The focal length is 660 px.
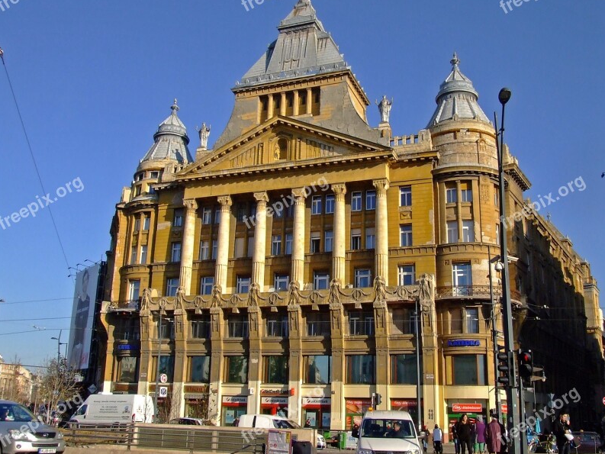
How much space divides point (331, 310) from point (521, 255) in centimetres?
1886

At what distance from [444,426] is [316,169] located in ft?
77.5

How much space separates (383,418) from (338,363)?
2826 centimetres

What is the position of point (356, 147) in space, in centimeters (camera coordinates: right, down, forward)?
(467, -684, 5650)

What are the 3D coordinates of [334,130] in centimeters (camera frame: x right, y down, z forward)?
(279, -837, 5706)

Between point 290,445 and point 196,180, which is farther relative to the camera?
point 196,180

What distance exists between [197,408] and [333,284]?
15591 mm

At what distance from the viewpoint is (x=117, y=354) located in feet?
202

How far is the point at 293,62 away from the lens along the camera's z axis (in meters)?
64.6

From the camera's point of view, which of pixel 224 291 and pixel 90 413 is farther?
pixel 224 291

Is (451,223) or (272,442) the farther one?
(451,223)

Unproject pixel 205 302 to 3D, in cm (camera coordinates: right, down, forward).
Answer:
(-846, 660, 5722)

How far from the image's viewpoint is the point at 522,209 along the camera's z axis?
60917 millimetres

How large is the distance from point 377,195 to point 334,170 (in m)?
4.51

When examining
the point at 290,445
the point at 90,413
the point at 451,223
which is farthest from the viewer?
the point at 451,223

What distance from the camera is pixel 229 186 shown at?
60.8m

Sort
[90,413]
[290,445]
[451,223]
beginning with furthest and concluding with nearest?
1. [451,223]
2. [90,413]
3. [290,445]

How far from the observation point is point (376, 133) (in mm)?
56999

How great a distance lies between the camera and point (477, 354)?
49889 millimetres

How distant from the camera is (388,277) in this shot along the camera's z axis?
54.1 metres

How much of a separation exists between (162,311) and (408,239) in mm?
22835

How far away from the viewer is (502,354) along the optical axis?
22.5 metres

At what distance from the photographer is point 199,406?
55.0 meters
